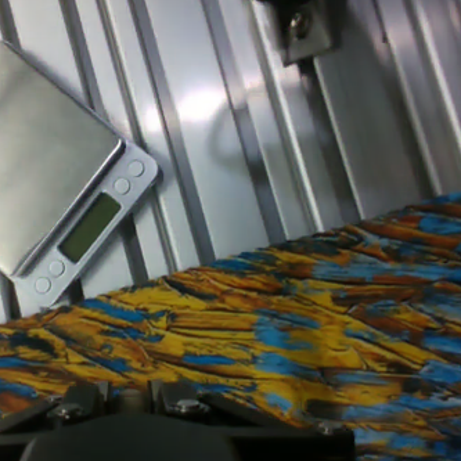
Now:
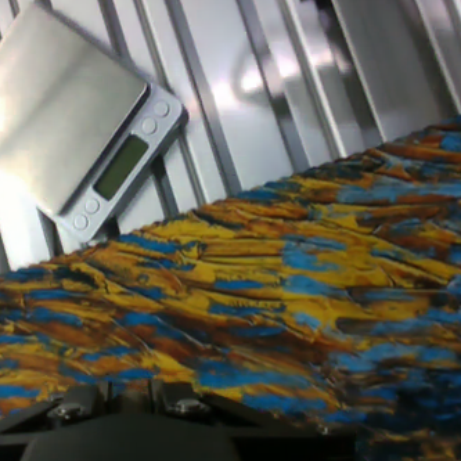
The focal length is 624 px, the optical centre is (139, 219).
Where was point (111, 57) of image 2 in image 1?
[83, 108]
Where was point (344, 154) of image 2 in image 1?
[321, 229]
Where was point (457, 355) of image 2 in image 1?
[427, 443]
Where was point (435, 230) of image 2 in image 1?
[409, 313]
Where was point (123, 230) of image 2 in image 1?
[88, 295]
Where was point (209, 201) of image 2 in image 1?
[181, 269]
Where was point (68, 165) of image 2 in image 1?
[32, 221]
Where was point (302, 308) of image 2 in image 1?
[273, 388]
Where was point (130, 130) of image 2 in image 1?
[102, 189]
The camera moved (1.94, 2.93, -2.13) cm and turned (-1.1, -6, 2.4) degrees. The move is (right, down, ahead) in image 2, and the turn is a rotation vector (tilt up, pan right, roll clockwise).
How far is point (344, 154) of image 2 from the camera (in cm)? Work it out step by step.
Same point in image 1: (321, 229)
Lens distortion: small
Corrected for the turn = (321, 229) rotated by (1.1, 6, -2.4) degrees = (394, 208)
Shift in y = 208 − 154 = 54 px
Pixels from centre = 208 − 219 = -11 px
Depth = (focal length × move down − pixels from centre × move ahead) ÷ shift = (624 × 2.93 − (-11) × (-2.13)) ÷ 54 = (1828.32 − 23.43) ÷ 54 = 1804.89 ÷ 54 = 33.4 cm
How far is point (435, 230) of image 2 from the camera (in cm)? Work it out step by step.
Same point in image 1: (409, 313)
Lens distortion: small
Corrected for the turn = (409, 313) rotated by (1.1, 6, -2.4) degrees = (493, 292)
Shift in y = 292 − 230 = 62 px
Pixels from centre = 292 − 219 = 73 px
Depth = (focal length × move down − pixels from centre × move ahead) ÷ shift = (624 × 2.93 − 73 × (-2.13)) ÷ 62 = (1828.32 − (-155.49)) ÷ 62 = 1983.81 ÷ 62 = 32.0 cm
